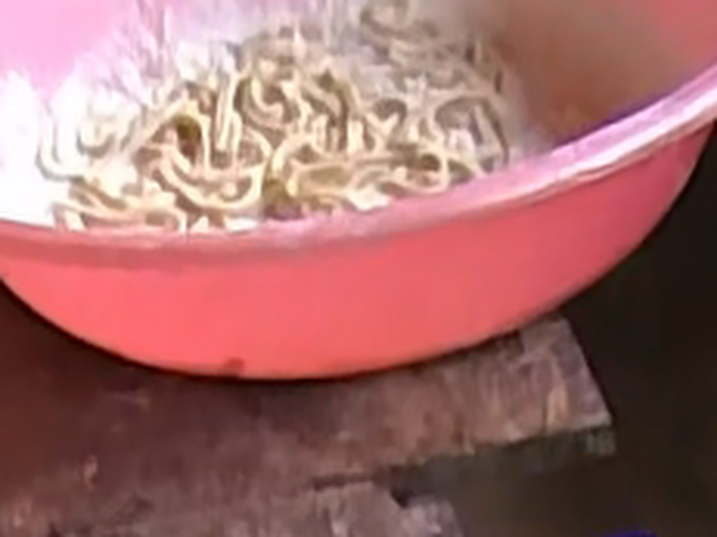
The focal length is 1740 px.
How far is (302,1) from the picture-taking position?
86.9cm

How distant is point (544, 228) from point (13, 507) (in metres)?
0.22

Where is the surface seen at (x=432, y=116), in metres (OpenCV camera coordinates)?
(0.033, -0.068, 0.786)

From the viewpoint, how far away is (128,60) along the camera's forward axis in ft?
2.80

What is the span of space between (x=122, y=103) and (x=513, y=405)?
0.29 m

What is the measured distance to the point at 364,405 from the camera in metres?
0.65

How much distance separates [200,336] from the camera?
61.4 cm

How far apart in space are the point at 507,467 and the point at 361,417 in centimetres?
5.7

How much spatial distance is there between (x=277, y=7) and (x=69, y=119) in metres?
0.12

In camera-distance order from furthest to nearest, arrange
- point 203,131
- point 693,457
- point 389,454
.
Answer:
point 693,457
point 203,131
point 389,454

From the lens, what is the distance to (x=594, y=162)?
0.56 metres

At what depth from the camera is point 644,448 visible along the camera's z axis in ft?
5.38

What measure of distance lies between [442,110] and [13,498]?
0.893 ft

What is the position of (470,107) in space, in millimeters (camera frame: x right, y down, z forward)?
(50, -72, 784)

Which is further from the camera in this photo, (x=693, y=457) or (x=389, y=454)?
(x=693, y=457)

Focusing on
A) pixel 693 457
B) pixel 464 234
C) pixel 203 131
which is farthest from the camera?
pixel 693 457

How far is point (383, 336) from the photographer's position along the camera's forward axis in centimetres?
62.3

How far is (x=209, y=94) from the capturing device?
0.82 m

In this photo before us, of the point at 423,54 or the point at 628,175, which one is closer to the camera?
the point at 628,175

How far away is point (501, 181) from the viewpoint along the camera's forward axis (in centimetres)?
54.2

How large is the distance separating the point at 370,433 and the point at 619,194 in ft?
0.43

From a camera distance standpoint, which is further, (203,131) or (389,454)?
(203,131)

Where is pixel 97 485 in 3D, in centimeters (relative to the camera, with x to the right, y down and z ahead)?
(-9.6, 8.0, 63.6)
